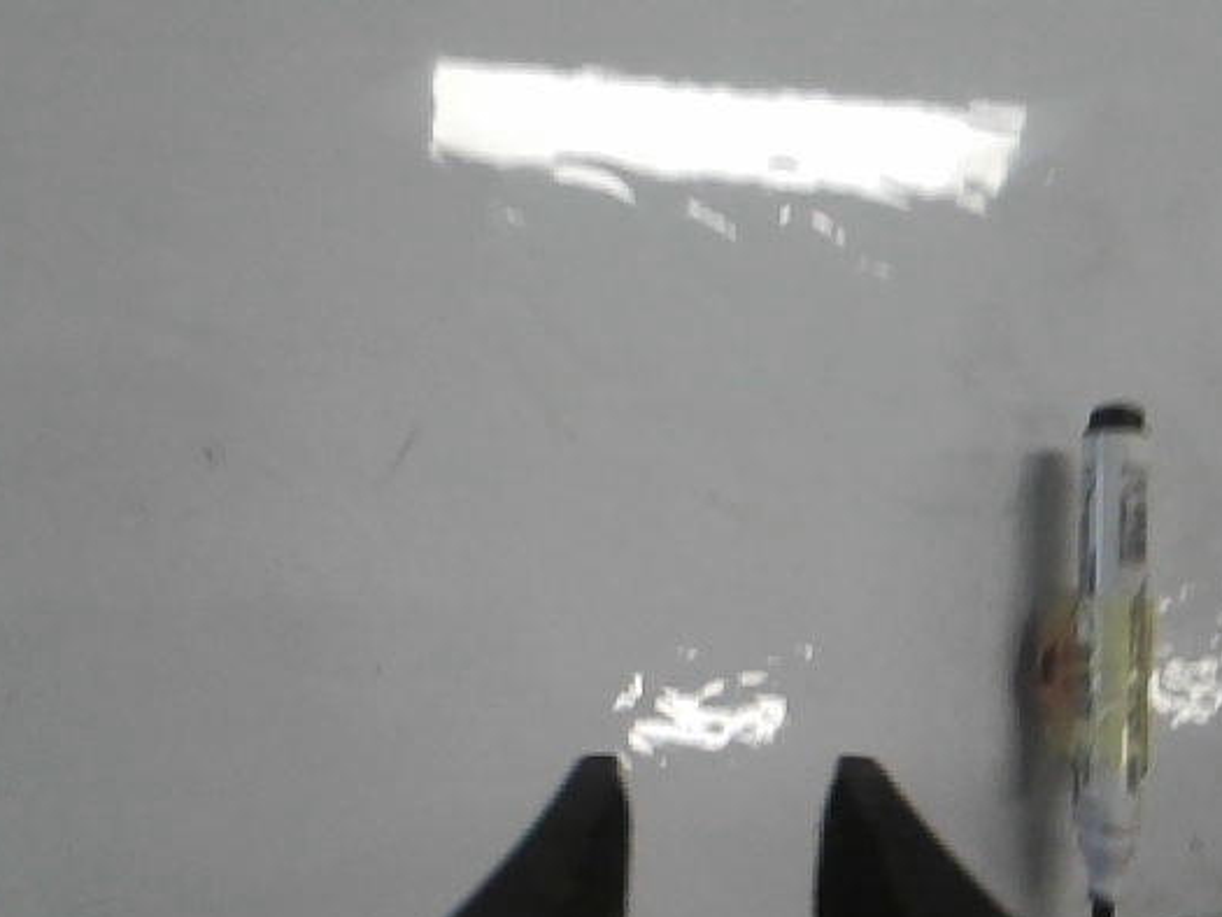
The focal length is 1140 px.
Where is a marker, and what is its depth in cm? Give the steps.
Location: (1111, 743)
Edges: (1085, 667), (1148, 669)
Size in the image = √((1148 − 1085)² + (669 − 667)²) = 63 px
Physical size ≈ 1.5 cm
Distance from the camera = focal length × physical size / size in the image = 1140 × 1.5 / 63 = 27.1 cm
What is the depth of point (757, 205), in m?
0.271
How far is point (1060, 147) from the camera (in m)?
0.301
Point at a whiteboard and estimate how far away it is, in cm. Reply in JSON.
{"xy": [434, 466], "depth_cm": 24.4}
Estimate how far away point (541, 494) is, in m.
0.251
